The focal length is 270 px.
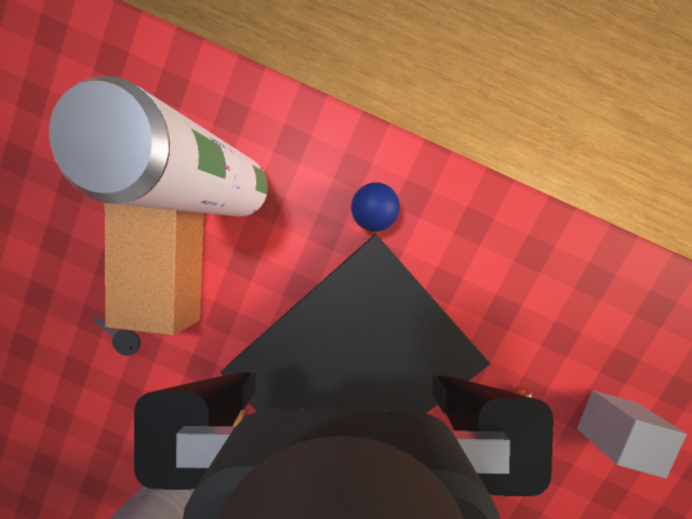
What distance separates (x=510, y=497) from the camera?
0.266 metres

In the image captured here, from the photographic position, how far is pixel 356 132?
0.774 ft

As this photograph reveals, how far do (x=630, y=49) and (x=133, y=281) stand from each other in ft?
4.861

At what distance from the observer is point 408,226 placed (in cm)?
24.2

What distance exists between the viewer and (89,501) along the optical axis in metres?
0.292

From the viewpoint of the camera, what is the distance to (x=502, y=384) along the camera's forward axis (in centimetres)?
25.4

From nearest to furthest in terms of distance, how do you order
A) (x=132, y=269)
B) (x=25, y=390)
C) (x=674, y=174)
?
(x=132, y=269) < (x=25, y=390) < (x=674, y=174)

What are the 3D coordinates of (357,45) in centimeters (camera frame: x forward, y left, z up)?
(93.8, -3.9, 73.7)

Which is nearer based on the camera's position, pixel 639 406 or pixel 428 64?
pixel 639 406

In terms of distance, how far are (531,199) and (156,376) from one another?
1.280ft

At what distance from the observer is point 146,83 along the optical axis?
241 millimetres

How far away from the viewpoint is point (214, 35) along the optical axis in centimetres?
95.9

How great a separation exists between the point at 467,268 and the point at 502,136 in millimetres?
934

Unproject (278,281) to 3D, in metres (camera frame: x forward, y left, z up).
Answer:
(0.254, 0.063, -0.021)

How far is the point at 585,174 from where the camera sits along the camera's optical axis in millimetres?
946

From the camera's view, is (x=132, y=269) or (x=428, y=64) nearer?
(x=132, y=269)

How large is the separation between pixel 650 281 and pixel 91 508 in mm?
598
